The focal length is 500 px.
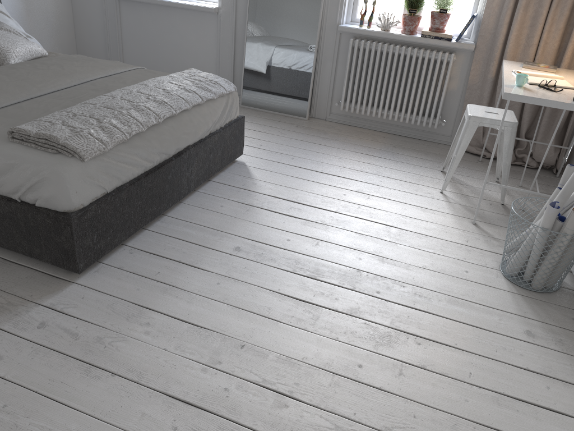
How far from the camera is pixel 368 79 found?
4112 mm

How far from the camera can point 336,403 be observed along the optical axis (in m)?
1.71

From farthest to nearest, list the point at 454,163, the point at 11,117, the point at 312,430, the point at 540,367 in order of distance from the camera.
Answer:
the point at 454,163, the point at 11,117, the point at 540,367, the point at 312,430

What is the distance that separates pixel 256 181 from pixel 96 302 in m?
1.43

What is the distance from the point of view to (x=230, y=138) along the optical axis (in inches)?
128

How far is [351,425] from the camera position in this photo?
163cm

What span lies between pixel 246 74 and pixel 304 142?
3.39 feet

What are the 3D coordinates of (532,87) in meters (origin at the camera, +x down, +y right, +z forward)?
(-0.72, 1.39, 2.82)

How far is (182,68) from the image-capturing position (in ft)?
15.9

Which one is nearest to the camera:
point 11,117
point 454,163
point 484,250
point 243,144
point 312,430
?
point 312,430

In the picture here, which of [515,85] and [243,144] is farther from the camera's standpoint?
[243,144]

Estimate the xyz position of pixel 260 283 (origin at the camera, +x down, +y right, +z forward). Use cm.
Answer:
(32, -12, 227)

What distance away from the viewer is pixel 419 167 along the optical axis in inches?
145

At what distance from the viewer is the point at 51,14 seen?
479 cm

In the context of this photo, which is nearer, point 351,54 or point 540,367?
point 540,367

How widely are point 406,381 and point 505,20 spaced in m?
2.88

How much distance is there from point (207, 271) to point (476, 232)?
5.20 ft

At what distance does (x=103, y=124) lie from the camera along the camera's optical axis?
2225mm

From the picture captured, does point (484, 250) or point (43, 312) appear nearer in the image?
point (43, 312)

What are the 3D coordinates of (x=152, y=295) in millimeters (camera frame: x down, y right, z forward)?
(349, -577, 2128)

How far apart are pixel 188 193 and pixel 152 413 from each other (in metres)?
1.50

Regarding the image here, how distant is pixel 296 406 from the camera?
5.52ft

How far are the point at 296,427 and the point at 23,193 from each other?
1440 millimetres
